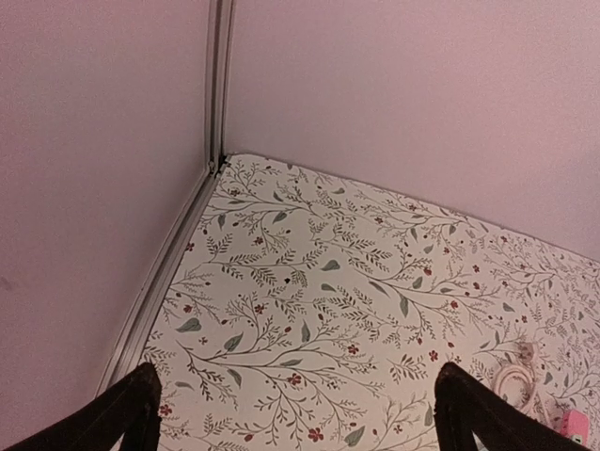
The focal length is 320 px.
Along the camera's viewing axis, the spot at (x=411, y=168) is 23 in out.
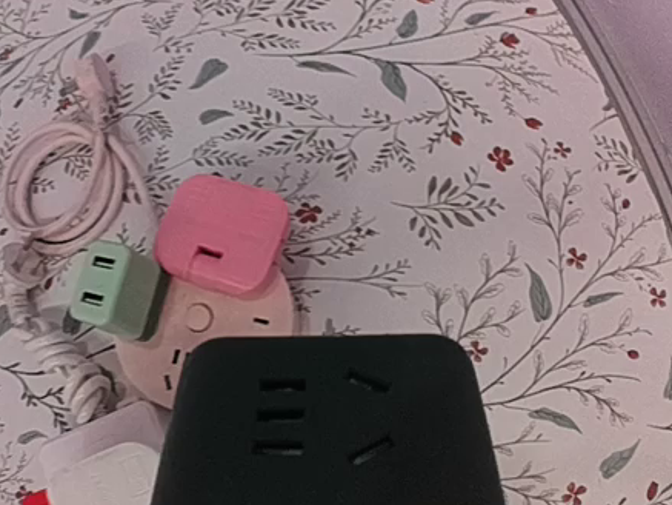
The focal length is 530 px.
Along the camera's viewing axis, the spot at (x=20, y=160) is 13 in out.
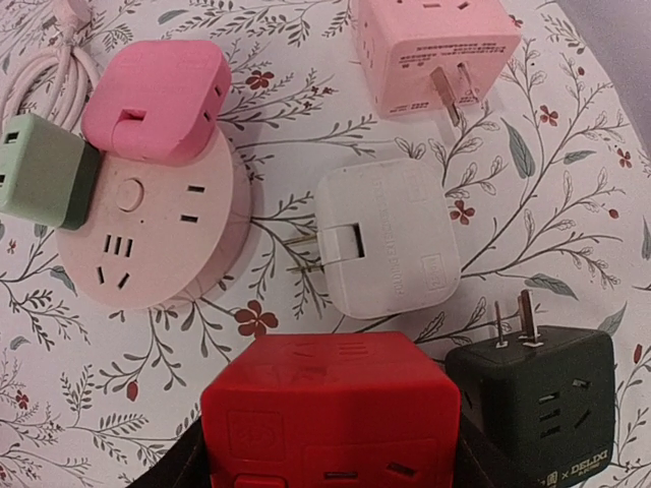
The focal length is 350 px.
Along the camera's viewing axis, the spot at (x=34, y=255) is 6 in out.
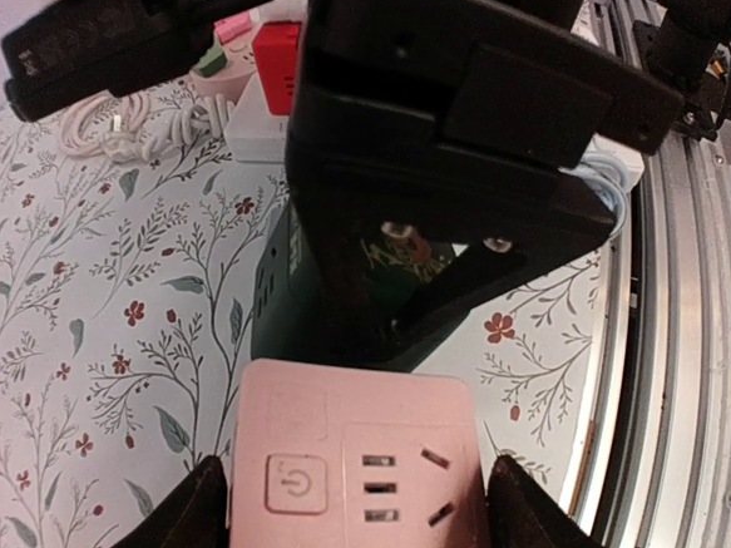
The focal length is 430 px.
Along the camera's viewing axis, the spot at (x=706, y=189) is 11 in out.
